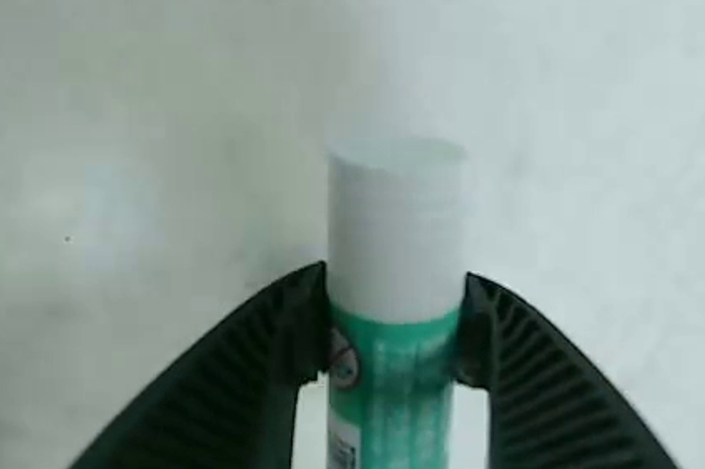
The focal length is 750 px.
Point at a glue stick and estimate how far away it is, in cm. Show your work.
Location: (394, 266)
Edges: (329, 363), (450, 364)
Size in pixels = √((450 - 329)² + (364 - 363)²) = 121 px
Real size ≈ 2.0 cm
Depth = focal length · real size / size in pixels = 750 · 2.0 / 121 = 12.4 cm
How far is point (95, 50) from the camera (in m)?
0.148
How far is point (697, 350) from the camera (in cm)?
17.8
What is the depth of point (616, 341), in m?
0.175
